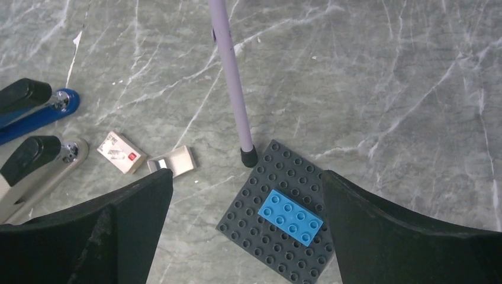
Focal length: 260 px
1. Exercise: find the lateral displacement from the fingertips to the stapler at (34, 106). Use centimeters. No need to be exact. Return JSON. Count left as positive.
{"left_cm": 26}
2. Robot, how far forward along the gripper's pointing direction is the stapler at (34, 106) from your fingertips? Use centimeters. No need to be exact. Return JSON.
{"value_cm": 15}
